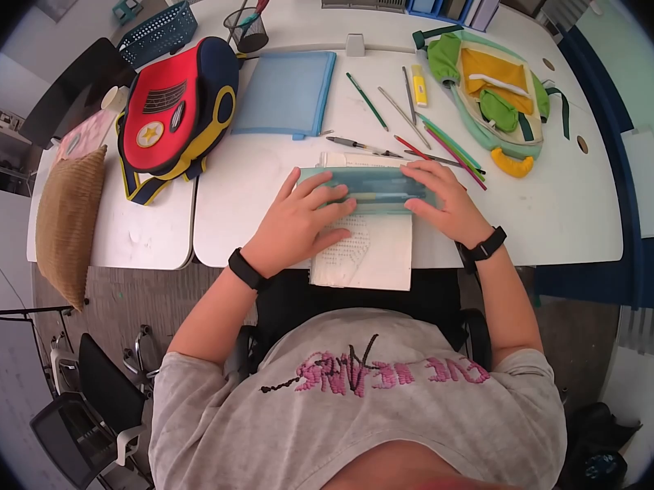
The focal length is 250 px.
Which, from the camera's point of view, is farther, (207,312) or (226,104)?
(226,104)

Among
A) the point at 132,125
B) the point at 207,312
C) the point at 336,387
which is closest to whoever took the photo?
the point at 336,387

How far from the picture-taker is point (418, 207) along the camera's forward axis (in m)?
0.338

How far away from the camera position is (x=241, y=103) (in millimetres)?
456

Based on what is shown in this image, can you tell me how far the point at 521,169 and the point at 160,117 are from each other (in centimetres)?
74.1

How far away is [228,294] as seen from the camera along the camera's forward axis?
32.2 cm

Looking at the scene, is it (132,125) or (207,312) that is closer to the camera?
(207,312)

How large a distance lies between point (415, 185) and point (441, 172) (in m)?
0.047

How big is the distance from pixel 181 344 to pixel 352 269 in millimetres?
287

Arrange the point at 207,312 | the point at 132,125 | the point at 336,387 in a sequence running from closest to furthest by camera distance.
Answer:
the point at 336,387 → the point at 207,312 → the point at 132,125

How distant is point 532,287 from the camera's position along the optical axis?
106.9 centimetres

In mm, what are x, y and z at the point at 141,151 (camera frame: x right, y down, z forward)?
(-368, -189, 374)

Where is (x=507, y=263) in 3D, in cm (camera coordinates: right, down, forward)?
(27.5, 2.6, 31.1)

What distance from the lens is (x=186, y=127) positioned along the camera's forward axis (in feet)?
1.141

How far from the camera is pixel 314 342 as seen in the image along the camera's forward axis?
353mm

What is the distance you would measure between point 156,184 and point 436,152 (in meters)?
0.564

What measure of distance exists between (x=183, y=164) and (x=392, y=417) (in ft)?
1.683

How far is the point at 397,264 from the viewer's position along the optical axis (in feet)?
1.197

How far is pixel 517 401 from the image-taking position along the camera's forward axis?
0.179 metres

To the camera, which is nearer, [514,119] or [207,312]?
[207,312]

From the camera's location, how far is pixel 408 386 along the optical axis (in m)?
0.242

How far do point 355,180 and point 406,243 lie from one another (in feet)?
0.400

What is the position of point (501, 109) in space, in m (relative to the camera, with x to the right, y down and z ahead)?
(0.368, -0.289, 0.378)
